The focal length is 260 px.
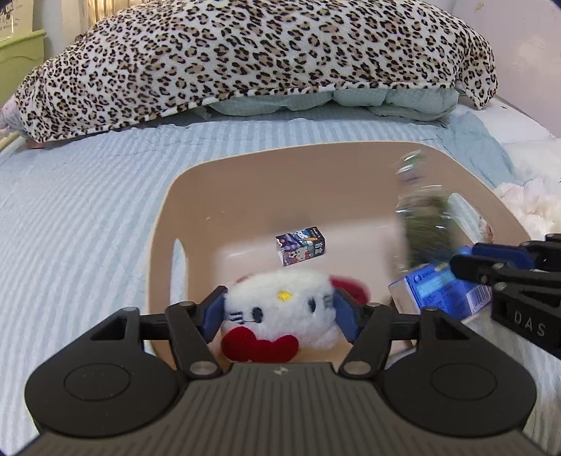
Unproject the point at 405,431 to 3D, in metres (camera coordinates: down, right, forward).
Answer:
(0.041, 0.025, 0.036)

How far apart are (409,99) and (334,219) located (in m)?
0.481

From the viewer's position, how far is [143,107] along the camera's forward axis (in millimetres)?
503

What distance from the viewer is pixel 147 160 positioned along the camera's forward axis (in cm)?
43.6

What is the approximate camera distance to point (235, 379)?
2.18 inches

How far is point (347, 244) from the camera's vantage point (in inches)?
12.07

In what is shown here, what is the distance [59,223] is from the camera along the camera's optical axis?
1.008 ft

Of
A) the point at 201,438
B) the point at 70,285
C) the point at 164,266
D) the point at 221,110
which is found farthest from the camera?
the point at 221,110

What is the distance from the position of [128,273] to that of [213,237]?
0.362 ft

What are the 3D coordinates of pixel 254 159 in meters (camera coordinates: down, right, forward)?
(-0.065, -0.026, 0.245)

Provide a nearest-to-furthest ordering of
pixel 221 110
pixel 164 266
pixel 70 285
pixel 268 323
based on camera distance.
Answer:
pixel 268 323
pixel 164 266
pixel 70 285
pixel 221 110

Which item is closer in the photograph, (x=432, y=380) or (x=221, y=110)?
(x=432, y=380)

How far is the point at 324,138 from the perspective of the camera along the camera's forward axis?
0.502m

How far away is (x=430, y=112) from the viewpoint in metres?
0.584

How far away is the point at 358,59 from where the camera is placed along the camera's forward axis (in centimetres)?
47.2

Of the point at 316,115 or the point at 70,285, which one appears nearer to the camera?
the point at 70,285

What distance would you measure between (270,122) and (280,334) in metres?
0.517

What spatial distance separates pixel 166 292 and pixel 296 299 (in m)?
0.087

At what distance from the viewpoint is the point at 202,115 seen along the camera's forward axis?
1.853 feet

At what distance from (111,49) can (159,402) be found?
73.3 centimetres

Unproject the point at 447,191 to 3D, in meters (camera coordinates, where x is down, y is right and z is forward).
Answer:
(-0.042, 0.192, 0.256)

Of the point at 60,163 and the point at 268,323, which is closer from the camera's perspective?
the point at 268,323

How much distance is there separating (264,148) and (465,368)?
465 mm
